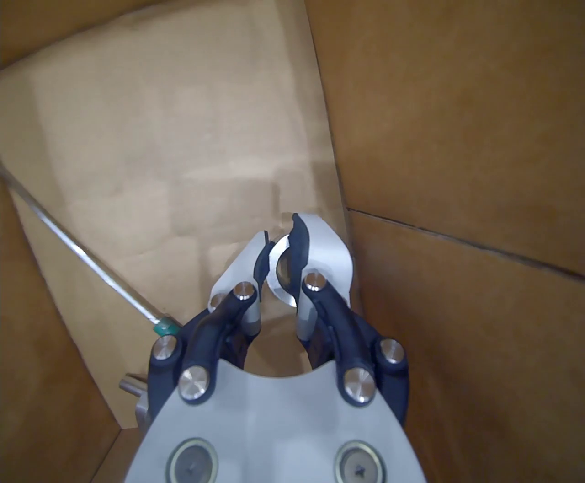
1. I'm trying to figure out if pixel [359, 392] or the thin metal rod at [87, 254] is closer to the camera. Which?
Going with pixel [359, 392].
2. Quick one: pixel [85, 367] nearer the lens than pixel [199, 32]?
no
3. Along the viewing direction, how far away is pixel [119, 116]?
Somewhere near 12.5 cm.
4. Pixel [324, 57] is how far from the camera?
Looks like 11.5 cm.
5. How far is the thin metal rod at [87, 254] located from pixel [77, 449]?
Looks like 13.3 cm.
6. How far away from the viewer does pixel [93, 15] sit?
Close to 10.7 cm.
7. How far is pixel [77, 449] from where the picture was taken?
Close to 12.4 cm.
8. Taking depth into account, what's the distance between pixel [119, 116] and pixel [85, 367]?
That's roughly 18.0 cm.
